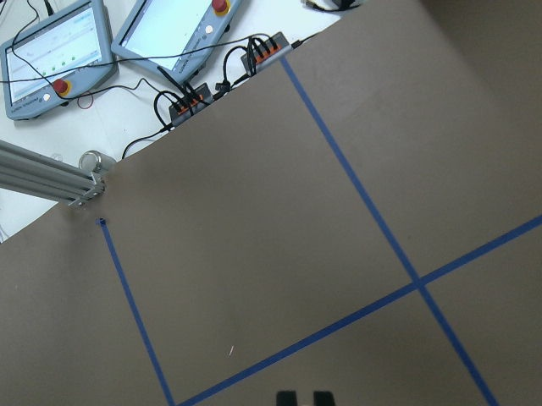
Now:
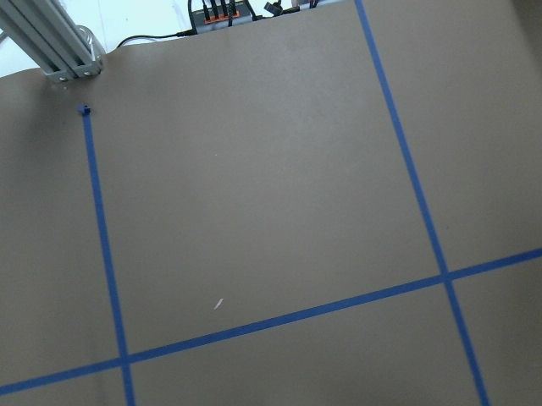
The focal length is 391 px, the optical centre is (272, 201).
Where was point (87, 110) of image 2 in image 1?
[103, 221]
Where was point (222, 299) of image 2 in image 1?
[233, 346]
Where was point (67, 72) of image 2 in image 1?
[81, 198]
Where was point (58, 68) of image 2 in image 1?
[74, 198]
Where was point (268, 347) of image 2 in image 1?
[277, 379]
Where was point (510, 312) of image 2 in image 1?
[488, 301]
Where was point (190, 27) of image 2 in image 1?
[169, 121]
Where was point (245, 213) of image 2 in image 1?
[234, 270]
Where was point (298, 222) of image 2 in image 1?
[278, 266]
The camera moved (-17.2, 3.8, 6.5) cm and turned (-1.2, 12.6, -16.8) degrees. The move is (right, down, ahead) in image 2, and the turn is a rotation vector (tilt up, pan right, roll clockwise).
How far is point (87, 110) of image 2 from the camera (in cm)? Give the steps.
Match in image 1: (103, 221)
Lens distortion: small
With the camera's turn undone = (103, 221) rotated by (1.2, -12.6, 16.8) degrees = (-8, 145)
Parallax in x = -8 - 87 = -95 px
Pixels from centre = -8 - 272 = -280 px
Depth = (focal length * move right - pixels from centre * move ahead) / parallax = (391 * (-17.2) - (-280) * 6.5) / (-95) = (-6725.2 - (-1820)) / (-95) = -4905.2 / (-95) = 51.6 cm
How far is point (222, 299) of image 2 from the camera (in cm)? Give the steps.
Match in image 1: (233, 346)
Lens distortion: small
With the camera's turn undone = (233, 346) rotated by (1.2, -12.6, 16.8) degrees = (102, 314)
Parallax in x = 102 - 222 = -120 px
Pixels from centre = 102 - 272 = -170 px
Depth = (focal length * move right - pixels from centre * move ahead) / parallax = (391 * (-17.2) - (-170) * 6.5) / (-120) = (-6725.2 - (-1105)) / (-120) = -5620.2 / (-120) = 46.8 cm
